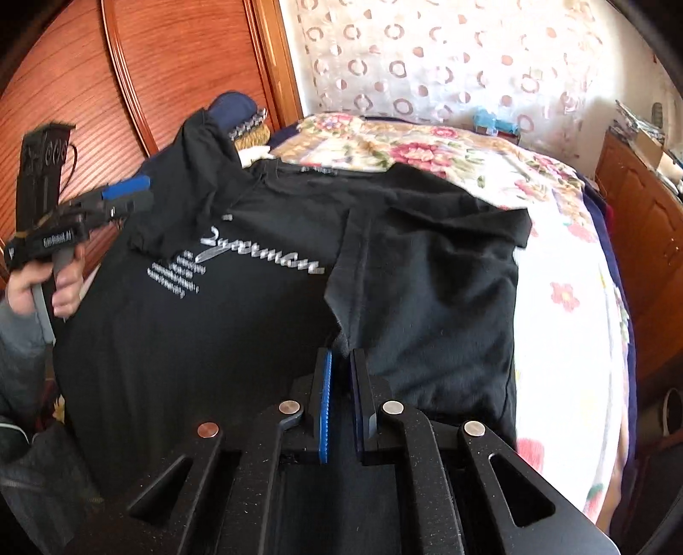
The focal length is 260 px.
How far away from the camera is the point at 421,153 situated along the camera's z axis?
891 millimetres

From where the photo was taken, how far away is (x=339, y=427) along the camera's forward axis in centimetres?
12.3

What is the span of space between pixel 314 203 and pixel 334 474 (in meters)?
0.242

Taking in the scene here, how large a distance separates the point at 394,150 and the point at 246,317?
977 mm

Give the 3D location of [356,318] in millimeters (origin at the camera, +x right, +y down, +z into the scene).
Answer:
(10, 16, 158)

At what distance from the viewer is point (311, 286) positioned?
0.631 feet

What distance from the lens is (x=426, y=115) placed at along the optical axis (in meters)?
1.525

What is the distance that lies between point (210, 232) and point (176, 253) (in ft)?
0.148

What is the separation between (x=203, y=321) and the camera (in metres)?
0.189

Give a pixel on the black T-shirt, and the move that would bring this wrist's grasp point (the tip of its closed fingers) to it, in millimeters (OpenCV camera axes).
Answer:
(256,325), offset (-58, -13, 48)

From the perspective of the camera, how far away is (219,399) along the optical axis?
0.147 meters

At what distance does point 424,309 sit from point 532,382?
95mm

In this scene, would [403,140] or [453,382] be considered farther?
[403,140]

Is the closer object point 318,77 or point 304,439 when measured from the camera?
point 304,439

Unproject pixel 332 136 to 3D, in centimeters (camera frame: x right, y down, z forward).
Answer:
(-3.1, -70.3, 105.6)

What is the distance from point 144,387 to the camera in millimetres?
160

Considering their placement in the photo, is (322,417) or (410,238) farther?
(410,238)

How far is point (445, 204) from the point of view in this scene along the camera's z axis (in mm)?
227
